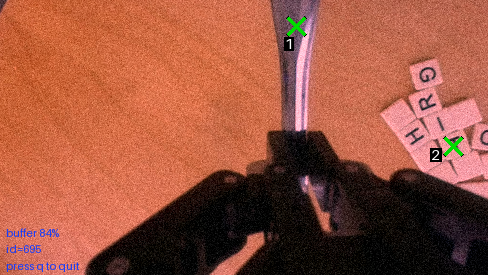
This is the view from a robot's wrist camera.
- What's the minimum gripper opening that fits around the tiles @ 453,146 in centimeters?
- 2.0 cm
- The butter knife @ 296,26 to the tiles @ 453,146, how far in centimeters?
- 18.1 cm
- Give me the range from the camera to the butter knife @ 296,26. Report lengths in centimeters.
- 15.7 cm
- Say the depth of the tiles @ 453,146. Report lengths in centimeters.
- 25.9 cm
